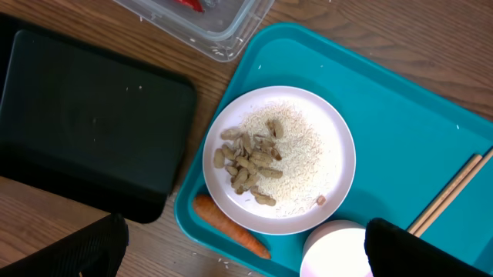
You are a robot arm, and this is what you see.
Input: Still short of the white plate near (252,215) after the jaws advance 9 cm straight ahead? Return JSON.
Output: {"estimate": true}
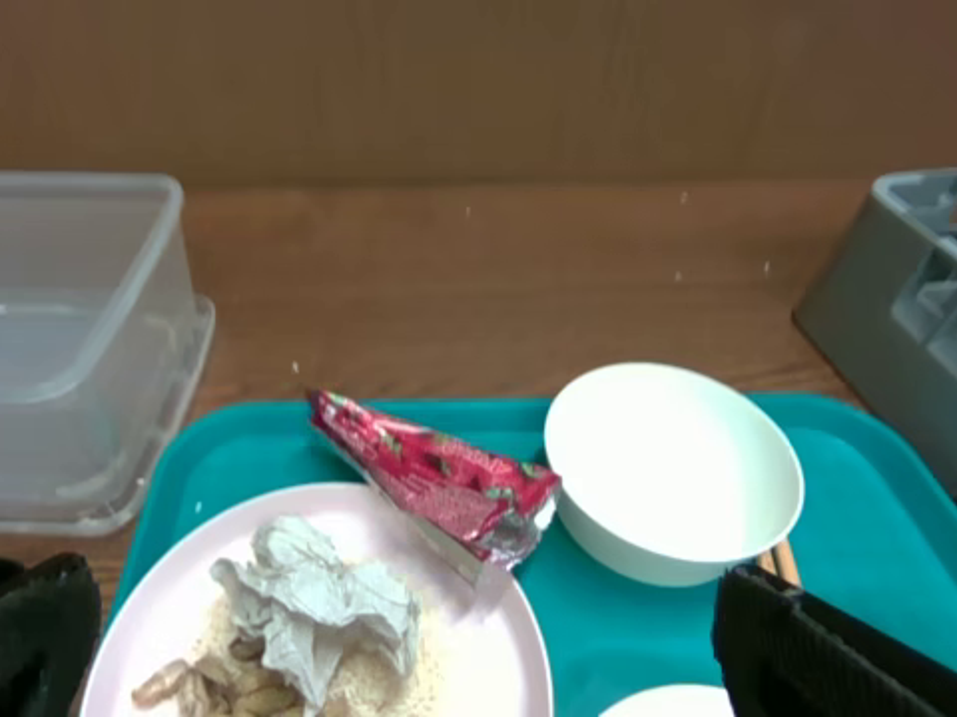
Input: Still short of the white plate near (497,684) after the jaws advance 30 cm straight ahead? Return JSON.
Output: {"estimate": false}
